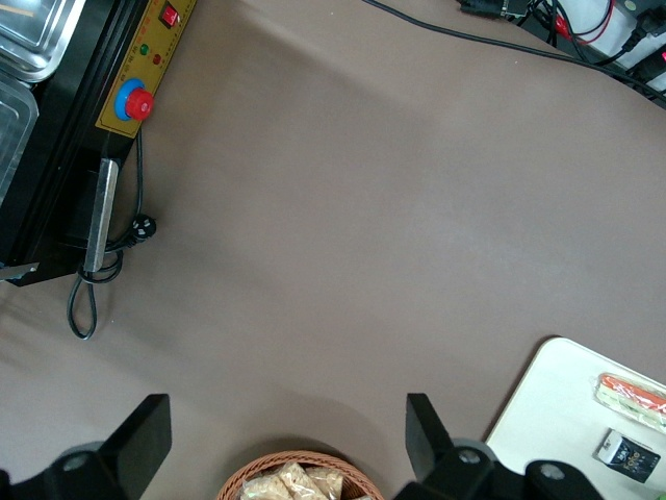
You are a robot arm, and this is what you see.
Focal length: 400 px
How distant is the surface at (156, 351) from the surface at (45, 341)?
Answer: 0.172 m
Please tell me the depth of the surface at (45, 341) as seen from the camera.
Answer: 0.609 m
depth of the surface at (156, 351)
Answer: 0.607 m
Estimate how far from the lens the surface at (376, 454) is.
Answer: 0.618 m
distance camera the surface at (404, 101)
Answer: 0.559 m
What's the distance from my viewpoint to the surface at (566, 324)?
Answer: 0.592 m
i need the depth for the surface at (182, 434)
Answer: 0.638 m
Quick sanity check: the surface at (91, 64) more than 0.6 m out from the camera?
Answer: no
